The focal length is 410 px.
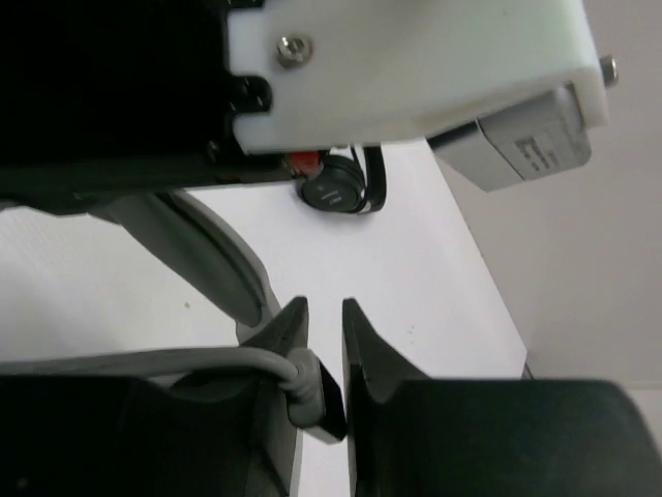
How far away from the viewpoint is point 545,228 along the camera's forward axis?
2.237 ft

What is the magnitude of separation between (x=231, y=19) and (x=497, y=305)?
0.773 m

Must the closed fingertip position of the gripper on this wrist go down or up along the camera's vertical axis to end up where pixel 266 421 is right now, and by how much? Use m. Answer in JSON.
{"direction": "down", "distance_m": 0.020}

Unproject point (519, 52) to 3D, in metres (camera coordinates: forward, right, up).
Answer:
(0.064, 0.029, 0.031)

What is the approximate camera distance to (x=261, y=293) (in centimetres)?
17.0

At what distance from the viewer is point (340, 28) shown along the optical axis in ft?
0.226

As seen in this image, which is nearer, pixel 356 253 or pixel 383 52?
pixel 383 52

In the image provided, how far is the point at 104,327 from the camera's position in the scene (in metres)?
0.280

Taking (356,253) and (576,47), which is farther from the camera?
(356,253)

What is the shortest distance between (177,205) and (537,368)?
0.881 m

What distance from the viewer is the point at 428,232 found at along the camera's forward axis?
633 millimetres

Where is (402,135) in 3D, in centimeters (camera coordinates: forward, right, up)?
(7.3, 1.1, 2.0)

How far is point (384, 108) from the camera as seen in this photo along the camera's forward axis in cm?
6.9

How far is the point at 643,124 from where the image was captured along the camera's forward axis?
0.537 m

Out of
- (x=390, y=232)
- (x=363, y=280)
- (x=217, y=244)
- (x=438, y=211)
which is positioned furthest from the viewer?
(x=438, y=211)

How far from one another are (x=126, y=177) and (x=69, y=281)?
0.245 metres

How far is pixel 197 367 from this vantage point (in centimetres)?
7.8

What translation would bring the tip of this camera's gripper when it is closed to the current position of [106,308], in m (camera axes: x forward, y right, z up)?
(0.134, -0.159, -0.025)

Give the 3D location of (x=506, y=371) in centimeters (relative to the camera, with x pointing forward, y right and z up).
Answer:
(73.0, 30.1, -22.7)

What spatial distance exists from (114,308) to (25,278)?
0.184 feet

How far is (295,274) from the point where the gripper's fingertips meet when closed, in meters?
0.271

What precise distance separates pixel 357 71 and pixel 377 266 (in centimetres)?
45.4

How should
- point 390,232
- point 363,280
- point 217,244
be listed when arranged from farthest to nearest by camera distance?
point 390,232 → point 363,280 → point 217,244

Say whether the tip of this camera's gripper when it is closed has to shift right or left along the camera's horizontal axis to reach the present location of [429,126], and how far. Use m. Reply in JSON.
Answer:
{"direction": "right", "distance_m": 0.022}

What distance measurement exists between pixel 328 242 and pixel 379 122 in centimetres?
39.4

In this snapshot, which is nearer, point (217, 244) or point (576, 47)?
point (576, 47)

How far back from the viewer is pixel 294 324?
125 mm
